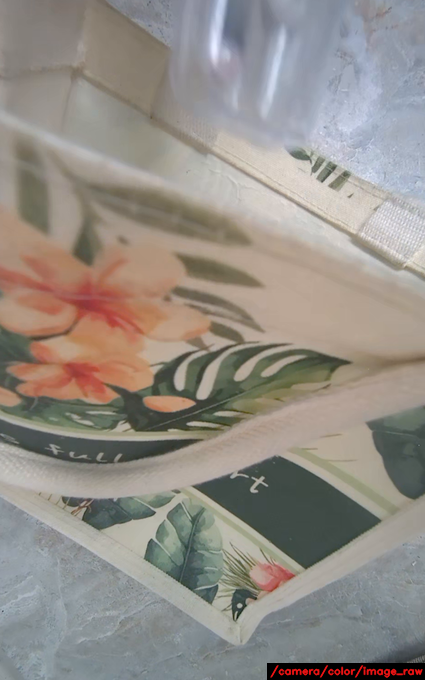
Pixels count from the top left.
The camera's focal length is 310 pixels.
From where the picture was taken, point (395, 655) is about 292 mm away.
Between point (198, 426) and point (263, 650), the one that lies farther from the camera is point (263, 650).
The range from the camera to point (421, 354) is 100 mm.
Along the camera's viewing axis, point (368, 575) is 290 mm out.
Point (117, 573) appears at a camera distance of 319 mm.
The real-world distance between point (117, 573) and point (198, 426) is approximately 291 mm.
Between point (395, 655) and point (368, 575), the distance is 95 mm.
